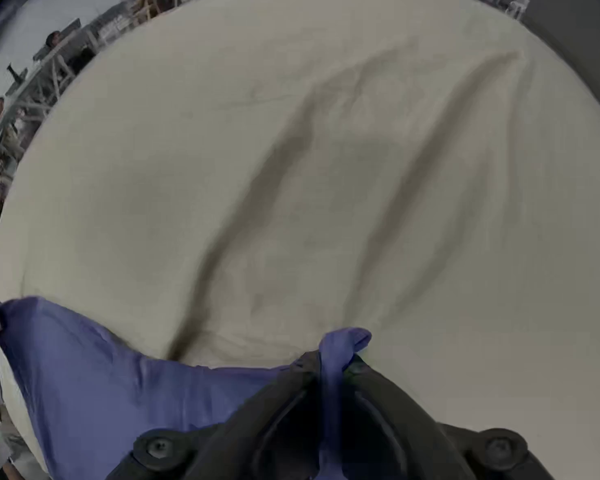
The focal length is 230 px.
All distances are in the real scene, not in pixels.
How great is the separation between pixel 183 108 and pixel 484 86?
1.036ft

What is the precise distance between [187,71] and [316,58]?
15.9 centimetres

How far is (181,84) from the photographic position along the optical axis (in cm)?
21.0

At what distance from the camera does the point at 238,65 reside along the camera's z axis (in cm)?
20.2

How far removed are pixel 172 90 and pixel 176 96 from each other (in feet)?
0.07

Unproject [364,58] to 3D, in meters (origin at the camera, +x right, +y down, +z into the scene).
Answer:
(0.055, -0.174, 0.170)

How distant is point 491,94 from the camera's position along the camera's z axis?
0.493ft

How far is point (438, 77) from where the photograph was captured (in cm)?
15.9

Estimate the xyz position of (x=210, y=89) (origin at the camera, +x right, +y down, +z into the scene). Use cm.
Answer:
(-9.7, -15.6, 19.9)

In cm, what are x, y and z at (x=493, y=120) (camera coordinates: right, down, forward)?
(17.6, -11.9, 14.6)

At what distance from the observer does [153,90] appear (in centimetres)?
22.2

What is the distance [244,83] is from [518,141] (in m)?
0.27

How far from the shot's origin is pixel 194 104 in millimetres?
199

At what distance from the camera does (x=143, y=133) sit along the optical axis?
7.97 inches

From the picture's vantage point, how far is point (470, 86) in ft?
0.50

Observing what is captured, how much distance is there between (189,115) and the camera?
0.649 ft

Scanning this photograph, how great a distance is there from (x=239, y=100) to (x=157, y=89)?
14.3 cm
